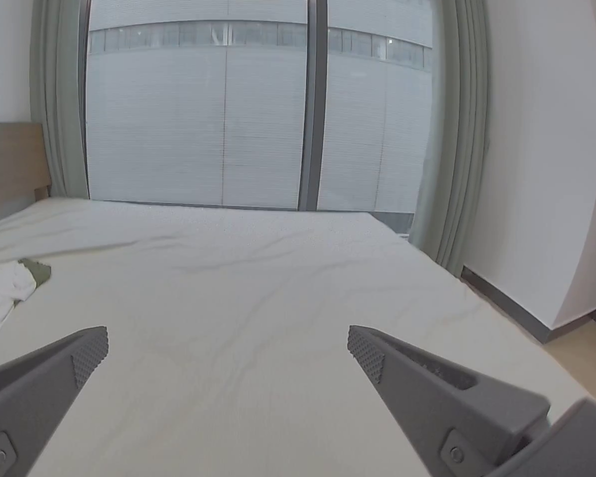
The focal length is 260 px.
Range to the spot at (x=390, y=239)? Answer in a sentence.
Judging by eye, the spot at (x=390, y=239) is 117 cm from the camera.
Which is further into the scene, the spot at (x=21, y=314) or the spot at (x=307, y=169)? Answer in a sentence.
Of the spot at (x=21, y=314) and the spot at (x=307, y=169), the one sitting further away is the spot at (x=307, y=169).
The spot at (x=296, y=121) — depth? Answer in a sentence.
The range from the camera to the spot at (x=296, y=121) is 143 cm.
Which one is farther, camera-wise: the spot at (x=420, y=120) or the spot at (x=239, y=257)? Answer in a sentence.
Between the spot at (x=420, y=120) and the spot at (x=239, y=257), the greater distance from the camera belongs to the spot at (x=420, y=120).
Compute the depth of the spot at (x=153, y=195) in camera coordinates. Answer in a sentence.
The camera's distance to the spot at (x=153, y=195) comes out to 137 cm.
